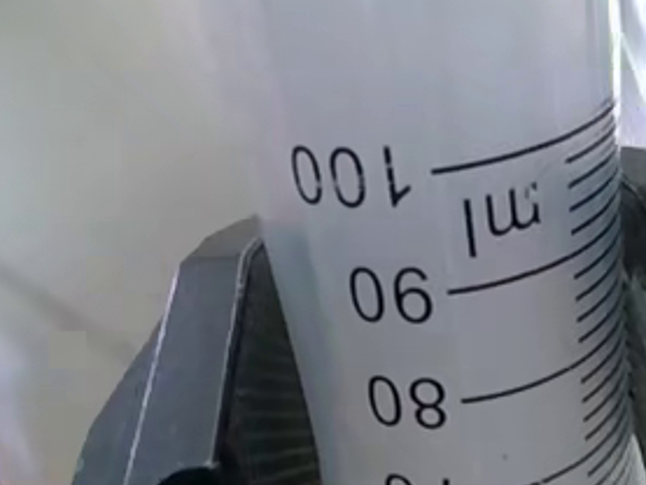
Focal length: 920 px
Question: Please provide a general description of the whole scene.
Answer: A translucent, whitish container with black graduation lines is seen up close between dark gripper fingers. Its printed numbers, including 100, 90 and 80, and the marking "ml" appear upside down. The background is pale and blurred.

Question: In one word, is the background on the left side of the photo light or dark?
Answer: Light

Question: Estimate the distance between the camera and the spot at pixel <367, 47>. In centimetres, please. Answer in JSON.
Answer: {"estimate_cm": 6.8}

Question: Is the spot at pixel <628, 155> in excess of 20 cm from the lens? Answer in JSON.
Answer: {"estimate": false}

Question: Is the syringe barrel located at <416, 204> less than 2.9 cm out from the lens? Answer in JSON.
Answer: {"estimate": false}

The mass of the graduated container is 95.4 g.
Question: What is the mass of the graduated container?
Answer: 95.4 g

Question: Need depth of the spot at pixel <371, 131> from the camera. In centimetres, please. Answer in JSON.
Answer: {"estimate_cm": 7.0}

